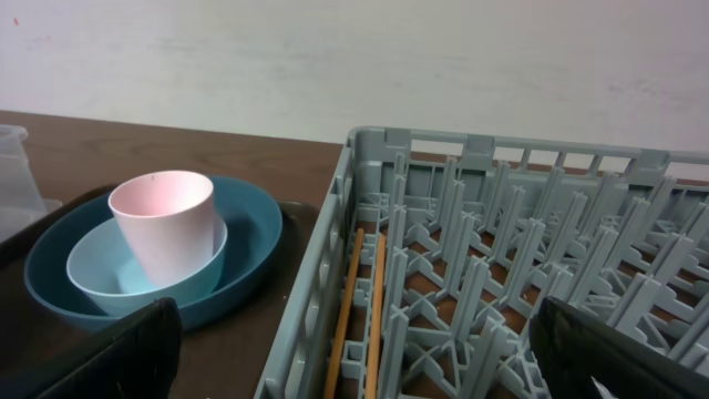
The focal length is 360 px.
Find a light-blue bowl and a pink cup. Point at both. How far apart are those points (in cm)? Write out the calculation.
Light-blue bowl: pixel (104, 270), depth ≈ 30.5 cm
Pink cup: pixel (161, 204), depth ≈ 31.4 cm
Difference in the image plane ≈ 7.2 cm
Depth difference = 31.4 - 30.5 = 0.9 cm
Distance = √(difference in the image plane² + depth difference²) = √(7.2² + 0.9²) = 7.3 cm
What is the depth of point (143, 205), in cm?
30.4
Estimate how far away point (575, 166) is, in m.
0.573
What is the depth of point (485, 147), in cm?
41.1
